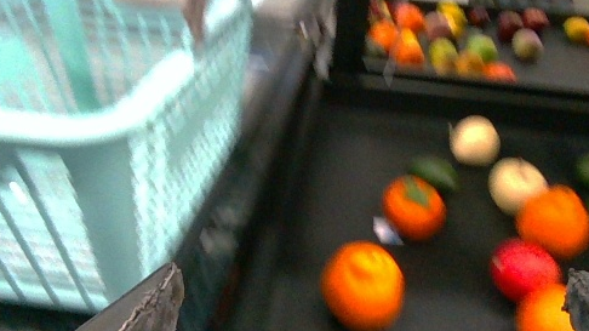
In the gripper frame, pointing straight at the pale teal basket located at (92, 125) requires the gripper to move down.
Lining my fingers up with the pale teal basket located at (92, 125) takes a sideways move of 0.126 metres left.
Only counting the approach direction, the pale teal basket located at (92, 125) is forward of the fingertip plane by 0.143 metres.
